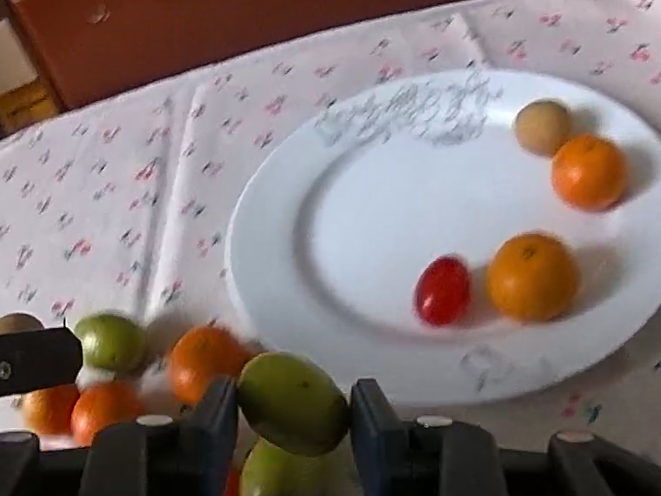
1. A vertical line sweeps across the photo from right to left. Which does it reach last, the red cherry tomato at 443,290 or the orange at 586,172?
the red cherry tomato
2. If you moved straight from the lens to each object at the same pace, which trip, to the red cherry tomato at 443,290 or the green fruit at 294,401, would be slower?
the red cherry tomato
3. If you traced a finger across the picture starting from its left side, would it hit the orange at 586,172 after the green fruit at 294,401?
yes
4. A crop window is centered on the green fruit at 294,401. To re-center it on the red cherry tomato at 443,290, which way should it slide, right or left?
right
5. Adding atmospheric haze in post, where far objects fade toward gray, which of the red cherry tomato at 443,290 or the green fruit at 294,401 would fade more toward gray?
the red cherry tomato
6. Which of the red cherry tomato at 443,290 or the orange at 586,172 sits with a smaller gap to the image's upper border?
the orange
